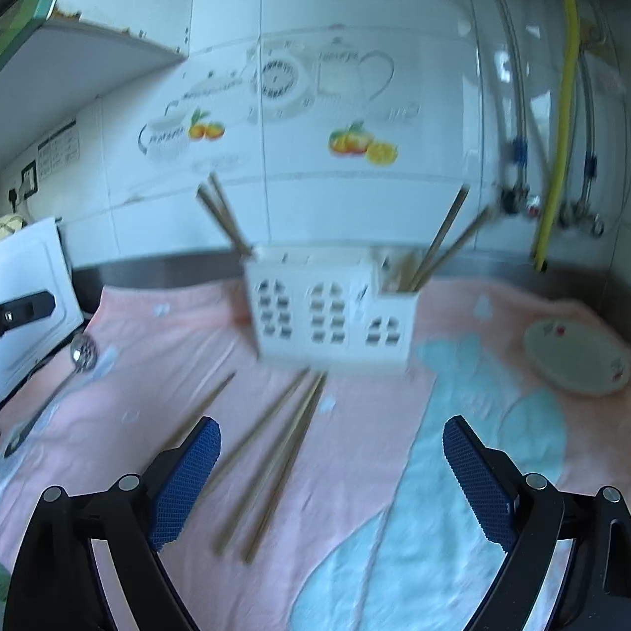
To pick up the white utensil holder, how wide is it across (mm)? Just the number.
188
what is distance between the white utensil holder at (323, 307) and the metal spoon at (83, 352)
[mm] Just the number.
397
